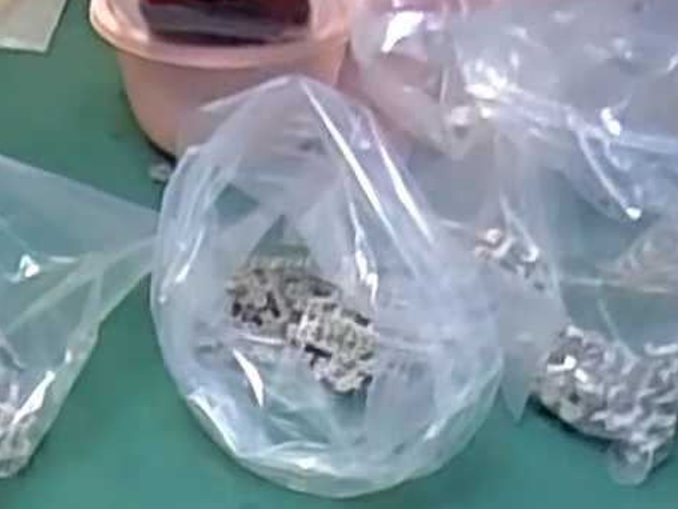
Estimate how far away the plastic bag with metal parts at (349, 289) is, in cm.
48.5
